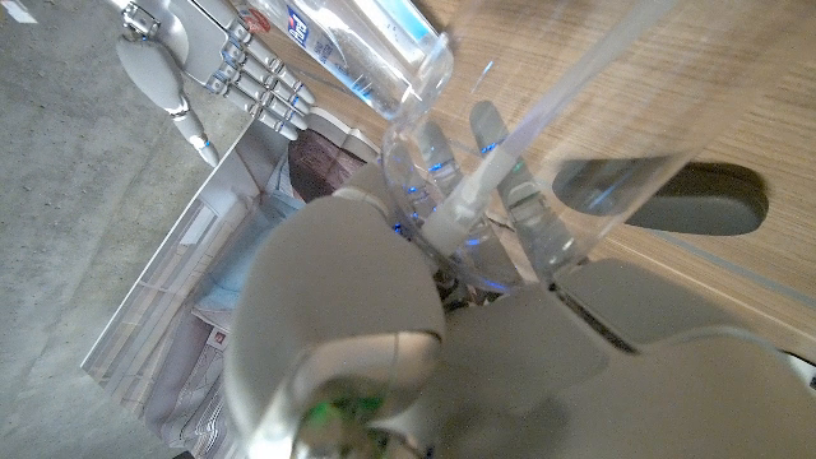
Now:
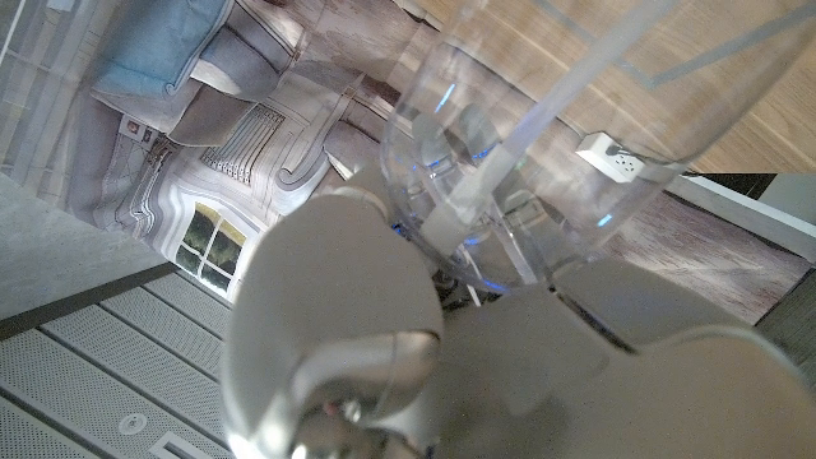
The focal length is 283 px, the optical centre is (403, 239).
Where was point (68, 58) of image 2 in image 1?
[183, 278]
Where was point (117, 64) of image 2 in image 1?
[220, 285]
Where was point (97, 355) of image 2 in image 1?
out of view
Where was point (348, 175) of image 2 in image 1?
hidden
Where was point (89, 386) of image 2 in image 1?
out of view
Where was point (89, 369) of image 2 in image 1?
out of view
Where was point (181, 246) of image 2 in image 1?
out of view
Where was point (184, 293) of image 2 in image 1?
out of view
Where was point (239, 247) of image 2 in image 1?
out of view
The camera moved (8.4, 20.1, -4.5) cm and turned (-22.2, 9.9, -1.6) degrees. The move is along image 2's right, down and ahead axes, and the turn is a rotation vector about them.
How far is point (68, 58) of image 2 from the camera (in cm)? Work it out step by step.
Same point in image 1: (183, 278)
Lens distortion: small, but non-square pixels can throw off triangulation
Depth ~ 68.3 cm
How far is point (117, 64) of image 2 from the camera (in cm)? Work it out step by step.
Same point in image 1: (220, 285)
Lens distortion: small, but non-square pixels can throw off triangulation
Depth ~ 65.1 cm
